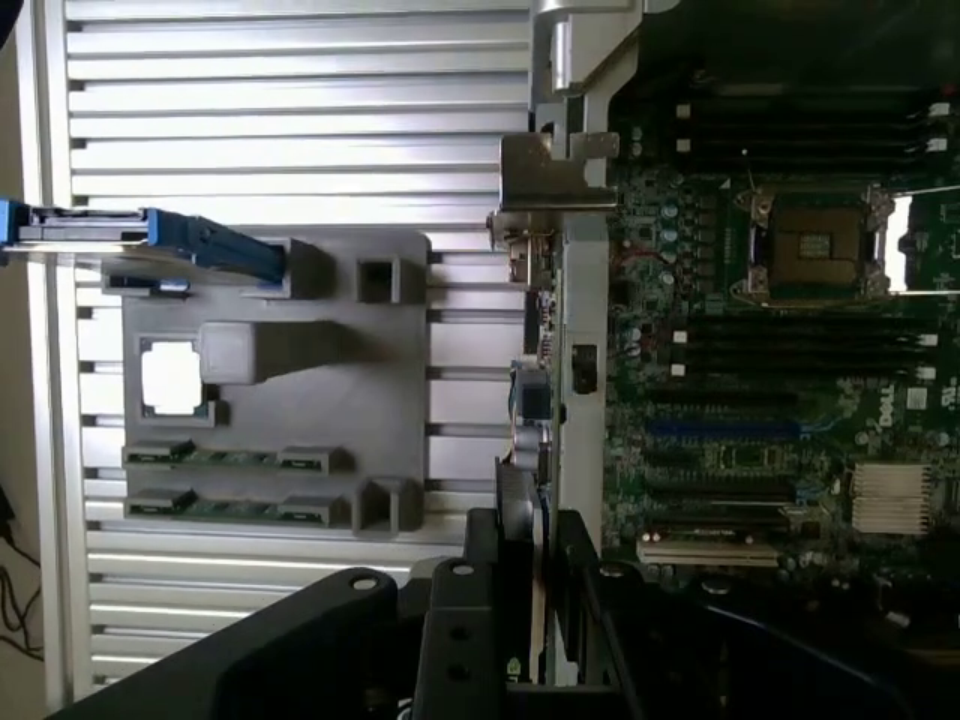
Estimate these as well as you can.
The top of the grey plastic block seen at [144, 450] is 3.3 cm above the table.
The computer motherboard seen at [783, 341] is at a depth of 36.8 cm.
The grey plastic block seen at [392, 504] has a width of 3.5 cm.
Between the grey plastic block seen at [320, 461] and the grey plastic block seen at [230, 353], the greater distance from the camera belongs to the grey plastic block seen at [320, 461].
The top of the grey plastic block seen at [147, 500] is 3.2 cm above the table.
